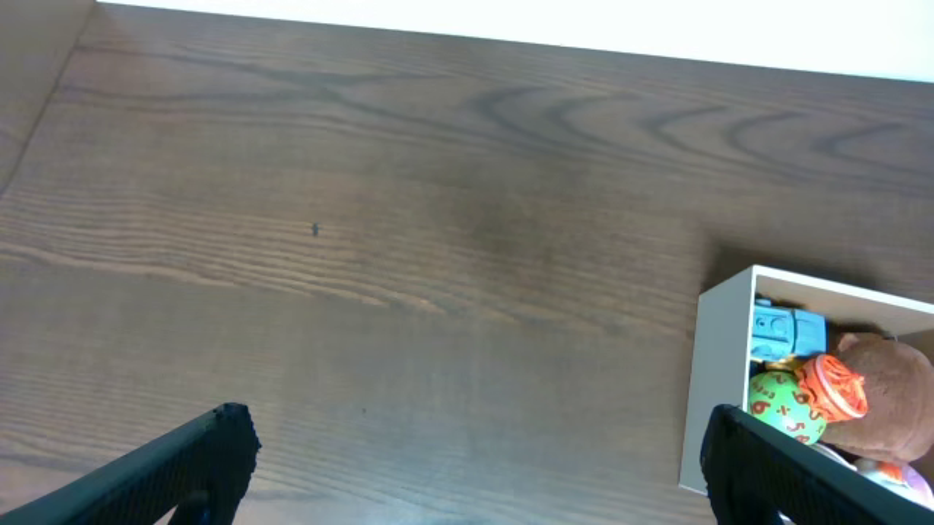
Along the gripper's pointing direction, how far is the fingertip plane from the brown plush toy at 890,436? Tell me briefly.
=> 0.20 metres.
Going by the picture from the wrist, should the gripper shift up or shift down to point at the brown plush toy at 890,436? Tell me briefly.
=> Go down to aim at the brown plush toy at 890,436.
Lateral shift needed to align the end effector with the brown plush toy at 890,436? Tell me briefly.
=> 0.33 metres right to line up with the brown plush toy at 890,436.
